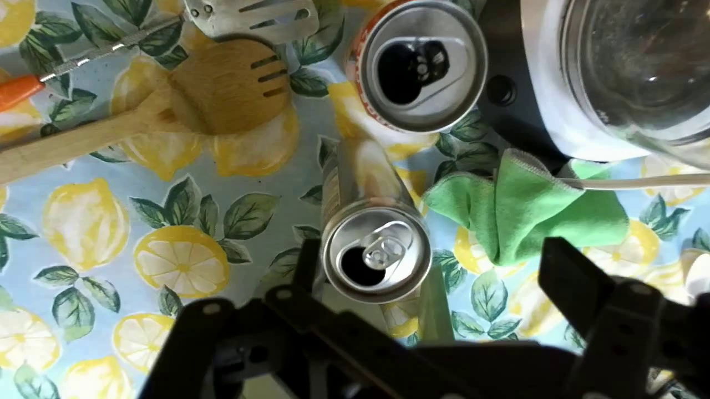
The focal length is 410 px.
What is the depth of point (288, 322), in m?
0.103
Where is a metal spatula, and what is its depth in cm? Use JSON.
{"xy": [261, 19], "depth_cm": 28.2}
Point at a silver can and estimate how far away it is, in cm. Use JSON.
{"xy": [377, 255], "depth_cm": 19.6}
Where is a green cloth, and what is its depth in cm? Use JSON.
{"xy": [527, 210], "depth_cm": 30.0}
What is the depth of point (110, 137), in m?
0.314
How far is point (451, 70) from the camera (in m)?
0.169
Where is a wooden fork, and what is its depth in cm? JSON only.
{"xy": [221, 88], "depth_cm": 30.6}
